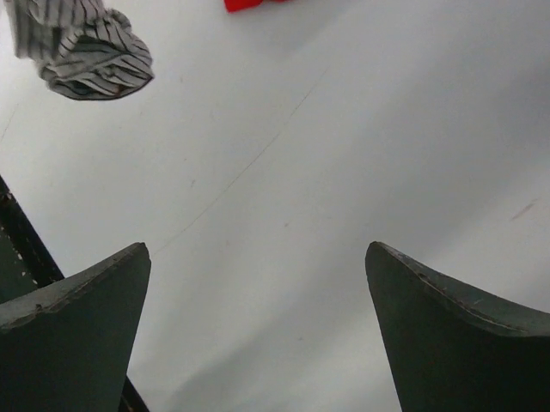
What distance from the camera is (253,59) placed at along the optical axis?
0.368 metres

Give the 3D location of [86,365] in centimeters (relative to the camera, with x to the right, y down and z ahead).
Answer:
(-4.9, 4.1, 9.2)

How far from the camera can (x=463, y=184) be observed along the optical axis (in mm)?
317

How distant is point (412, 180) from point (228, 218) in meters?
0.173

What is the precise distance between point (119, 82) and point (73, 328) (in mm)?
200

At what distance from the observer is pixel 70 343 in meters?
0.084

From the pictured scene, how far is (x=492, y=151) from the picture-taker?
0.314m

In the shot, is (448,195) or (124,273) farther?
(448,195)

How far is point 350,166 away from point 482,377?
0.905 ft

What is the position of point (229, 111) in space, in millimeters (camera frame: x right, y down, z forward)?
(-46, -95, 370)

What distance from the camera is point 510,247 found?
0.306 metres

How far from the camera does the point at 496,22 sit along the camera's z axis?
320 mm

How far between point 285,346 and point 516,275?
7.97 inches

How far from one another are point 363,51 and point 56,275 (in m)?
0.411

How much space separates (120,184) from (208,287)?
14.9 cm

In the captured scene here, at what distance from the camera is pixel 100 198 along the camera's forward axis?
1.304 feet

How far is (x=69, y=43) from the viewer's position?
0.208m

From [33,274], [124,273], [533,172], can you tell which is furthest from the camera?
[33,274]

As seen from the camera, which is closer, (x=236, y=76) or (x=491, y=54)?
(x=491, y=54)

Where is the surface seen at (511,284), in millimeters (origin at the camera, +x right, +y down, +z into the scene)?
(191, 64, 304)

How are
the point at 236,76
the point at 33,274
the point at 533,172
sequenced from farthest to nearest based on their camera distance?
the point at 33,274 > the point at 236,76 > the point at 533,172

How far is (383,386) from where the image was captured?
0.321 metres

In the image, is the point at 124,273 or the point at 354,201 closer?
the point at 124,273
